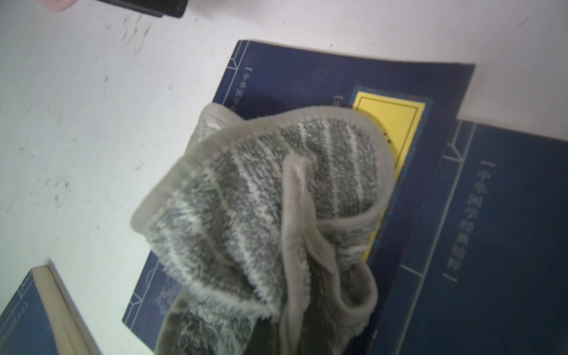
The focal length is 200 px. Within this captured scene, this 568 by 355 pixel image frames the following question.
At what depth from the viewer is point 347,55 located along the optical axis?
110mm

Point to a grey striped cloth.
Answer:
[277,190]

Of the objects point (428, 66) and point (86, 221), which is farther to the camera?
point (86, 221)

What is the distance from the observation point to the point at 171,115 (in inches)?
6.03

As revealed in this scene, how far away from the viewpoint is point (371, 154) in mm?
92

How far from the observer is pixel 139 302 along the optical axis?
13.8 centimetres

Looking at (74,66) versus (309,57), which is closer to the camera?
(309,57)

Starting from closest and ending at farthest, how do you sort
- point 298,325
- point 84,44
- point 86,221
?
point 298,325 → point 86,221 → point 84,44

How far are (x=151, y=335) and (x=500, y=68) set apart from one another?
0.235m

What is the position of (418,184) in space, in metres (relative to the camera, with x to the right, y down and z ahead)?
(0.063, 0.003, 0.092)

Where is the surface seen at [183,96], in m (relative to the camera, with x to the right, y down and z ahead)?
(-0.075, -0.057, 0.151)

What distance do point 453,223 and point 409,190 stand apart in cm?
2.1

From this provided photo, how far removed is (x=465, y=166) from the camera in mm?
87

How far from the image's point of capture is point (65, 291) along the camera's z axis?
6.37 inches

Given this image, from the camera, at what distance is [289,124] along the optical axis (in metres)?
0.094

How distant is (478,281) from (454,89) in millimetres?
79

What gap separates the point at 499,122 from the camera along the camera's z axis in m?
0.086

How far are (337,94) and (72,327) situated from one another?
0.793 feet
